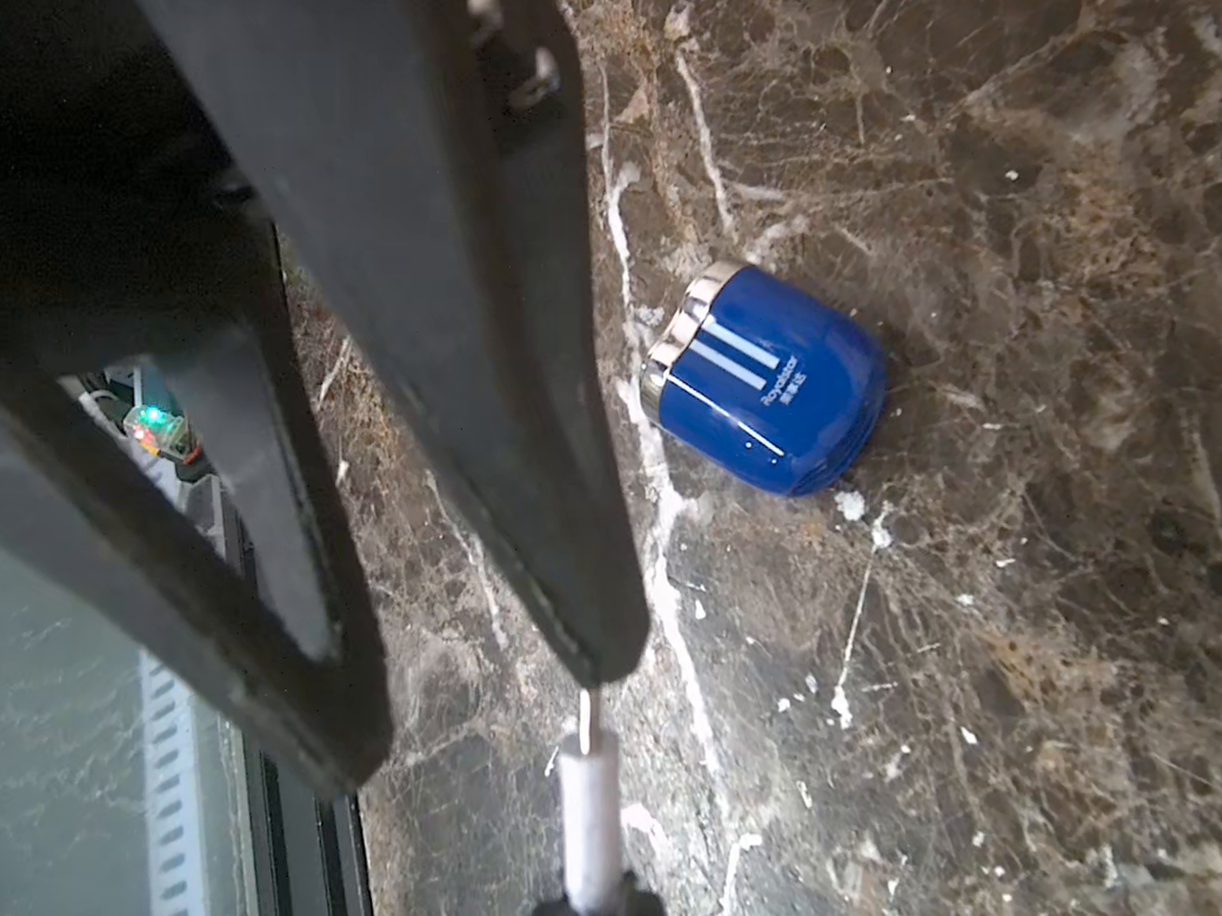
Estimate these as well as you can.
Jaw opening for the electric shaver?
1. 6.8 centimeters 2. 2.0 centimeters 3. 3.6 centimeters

1

